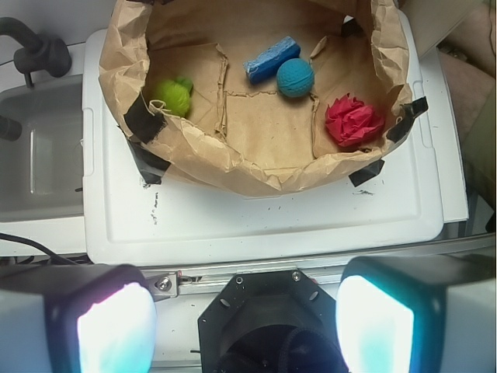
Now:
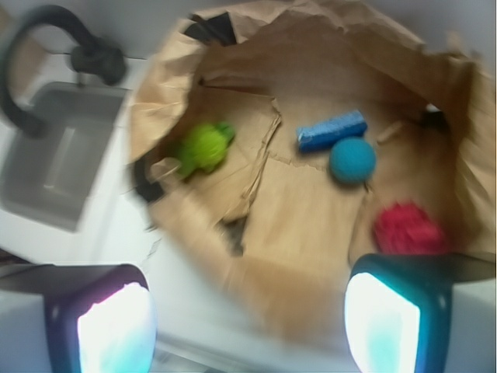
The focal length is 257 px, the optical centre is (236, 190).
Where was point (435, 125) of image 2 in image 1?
[352, 32]
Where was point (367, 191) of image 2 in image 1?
[314, 100]
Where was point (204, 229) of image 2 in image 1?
[203, 136]
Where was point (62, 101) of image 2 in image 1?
[19, 105]
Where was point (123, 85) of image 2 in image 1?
[71, 73]
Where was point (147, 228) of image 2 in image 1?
[146, 184]
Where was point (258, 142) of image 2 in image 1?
[215, 85]
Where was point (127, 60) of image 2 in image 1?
[70, 47]
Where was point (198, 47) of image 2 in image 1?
[144, 8]
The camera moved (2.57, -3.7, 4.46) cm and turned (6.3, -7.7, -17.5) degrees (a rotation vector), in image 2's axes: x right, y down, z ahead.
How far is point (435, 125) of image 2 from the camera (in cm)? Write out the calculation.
In image 1: (352, 32)
Lens distortion: too large to triangulate
Estimated depth ≈ 23.4 cm
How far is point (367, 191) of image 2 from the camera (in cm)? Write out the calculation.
In image 1: (314, 100)
Lens distortion: small
With the camera's turn undone = (314, 100) rotated by (-6.3, 7.7, 17.5) degrees = (371, 159)
Disparity in y = 159 - 191 = -32 px
Pixels from centre = 159 - 190 = -31 px
Depth = (focal length × move down - pixels from centre × move ahead) / disparity = (257 × (-3.7) - (-31) × 4.46) / (-32) = (-950.9 - (-138.26)) / (-32) = -812.64 / (-32) = 25.4 cm
